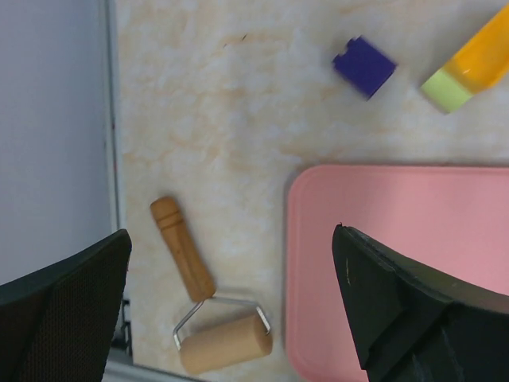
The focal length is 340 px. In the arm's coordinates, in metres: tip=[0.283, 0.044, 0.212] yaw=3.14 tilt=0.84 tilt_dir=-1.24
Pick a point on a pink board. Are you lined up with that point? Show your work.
Pink board: pixel (475, 220)
Where the gripper would land if lowered vertically: (304, 194)
Error right in the picture: about 0.143 m
Error up in the picture: about -0.018 m
Picture right, in the arm's axes = (cos(yaw), sin(yaw)) = (cos(3.14), sin(3.14)) = (-1.000, 0.002)
Picture up, in the arm's axes = (-sin(yaw), cos(yaw)) = (-0.002, -1.000)
Move = error right * picture right + error up * picture up = 0.143 * (-1.000, 0.002) + (-0.018) * (-0.002, -1.000) = (-0.143, 0.018) m
Goal = tip + move = (0.283, 0.044) + (-0.143, 0.018) = (0.140, 0.062) m
Distance to move = sqrt((-0.143)^2 + 0.018^2) = 0.144 m
Lined up (within 0.02 m)? 0.144 >= 0.02, so no
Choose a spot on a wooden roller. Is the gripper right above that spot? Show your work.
Wooden roller: pixel (234, 342)
Where the gripper would land if lowered vertically: (304, 194)
Error right in the picture: about -0.063 m
Error up in the picture: about -0.147 m
Picture right, in the arm's axes = (cos(yaw), sin(yaw)) = (cos(3.14), sin(3.14)) = (-1.000, 0.002)
Picture up, in the arm's axes = (-sin(yaw), cos(yaw)) = (-0.002, -1.000)
Move = error right * picture right + error up * picture up = -0.063 * (-1.000, 0.002) + (-0.147) * (-0.002, -1.000) = (0.063, 0.147) m
Goal = tip + move = (0.283, 0.044) + (0.063, 0.147) = (0.346, 0.191) m
Distance to move = sqrt(0.063^2 + 0.147^2) = 0.160 m
Lined up (within 0.02 m)? 0.160 >= 0.02, so no
